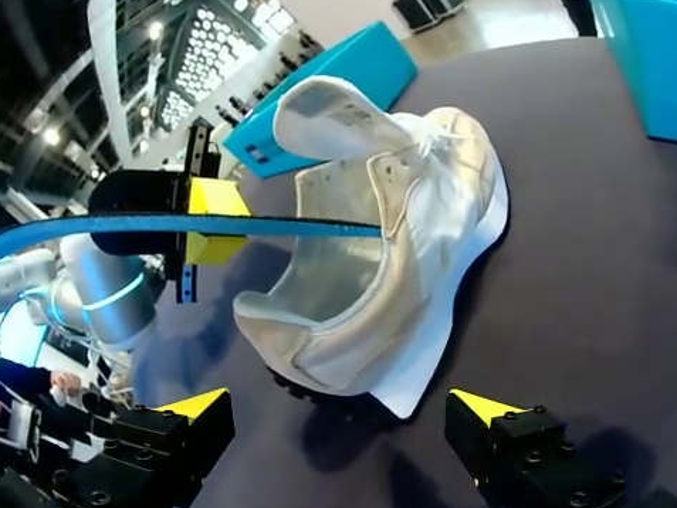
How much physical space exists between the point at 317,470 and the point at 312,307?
0.13 m

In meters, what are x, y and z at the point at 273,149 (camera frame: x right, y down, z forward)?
(-0.130, -0.212, 0.568)

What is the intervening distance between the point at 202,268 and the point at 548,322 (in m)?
0.66

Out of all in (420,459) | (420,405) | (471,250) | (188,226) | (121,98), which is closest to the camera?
(188,226)

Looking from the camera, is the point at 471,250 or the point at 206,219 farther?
the point at 471,250

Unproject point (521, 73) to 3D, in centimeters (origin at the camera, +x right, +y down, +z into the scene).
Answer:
(26.5, -27.8, 32.1)

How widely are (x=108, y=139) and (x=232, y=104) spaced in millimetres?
3221

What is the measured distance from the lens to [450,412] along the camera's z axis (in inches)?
3.99

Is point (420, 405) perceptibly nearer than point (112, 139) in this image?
Yes

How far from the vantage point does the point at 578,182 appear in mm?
184

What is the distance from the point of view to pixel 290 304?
0.610 feet

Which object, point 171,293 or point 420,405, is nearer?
point 420,405

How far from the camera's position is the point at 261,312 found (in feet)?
0.45

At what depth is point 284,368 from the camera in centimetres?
14.1

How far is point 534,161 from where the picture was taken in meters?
0.23

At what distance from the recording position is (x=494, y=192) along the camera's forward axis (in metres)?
0.21

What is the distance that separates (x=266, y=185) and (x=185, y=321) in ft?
1.16

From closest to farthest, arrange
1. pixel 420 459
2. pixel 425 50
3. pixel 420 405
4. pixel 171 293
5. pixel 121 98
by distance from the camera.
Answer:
pixel 420 459, pixel 420 405, pixel 171 293, pixel 425 50, pixel 121 98

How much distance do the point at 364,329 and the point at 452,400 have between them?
0.06 m

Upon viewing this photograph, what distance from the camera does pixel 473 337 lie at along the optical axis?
0.590ft

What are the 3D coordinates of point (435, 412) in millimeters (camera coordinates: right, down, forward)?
(62, 100, 164)

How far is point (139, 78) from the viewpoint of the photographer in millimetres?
5247

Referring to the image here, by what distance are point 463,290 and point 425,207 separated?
0.08 m
